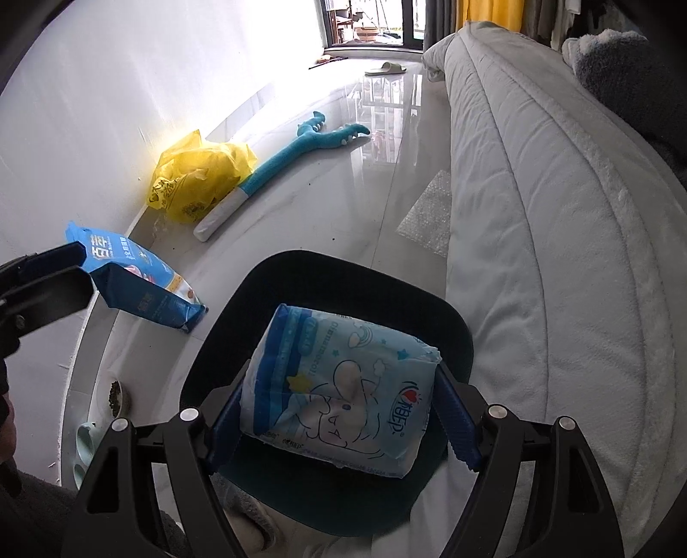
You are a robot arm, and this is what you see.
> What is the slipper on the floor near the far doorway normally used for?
It's normally worn on the foot for walking around indoors.
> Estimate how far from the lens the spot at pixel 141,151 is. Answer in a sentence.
The camera sees the spot at pixel 141,151 at a depth of 54.1 centimeters.
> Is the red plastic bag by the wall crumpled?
The plastic bag by the wall is crumpled, but it's yellow, not red.
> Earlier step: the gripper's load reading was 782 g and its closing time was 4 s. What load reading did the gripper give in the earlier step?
The gripper's load reading was 782 g.
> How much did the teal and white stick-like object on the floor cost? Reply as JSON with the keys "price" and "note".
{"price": null, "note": "The photo doesn't show what it cost, so I can't tell."}
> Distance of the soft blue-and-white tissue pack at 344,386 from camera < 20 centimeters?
Yes.
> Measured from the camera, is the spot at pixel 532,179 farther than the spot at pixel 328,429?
Yes.
